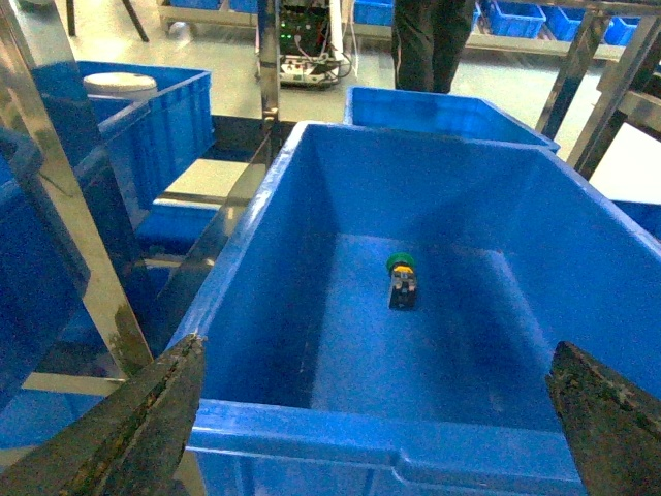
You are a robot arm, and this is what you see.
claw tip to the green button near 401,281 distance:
0.415 m
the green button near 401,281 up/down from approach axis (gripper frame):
0.213 m down
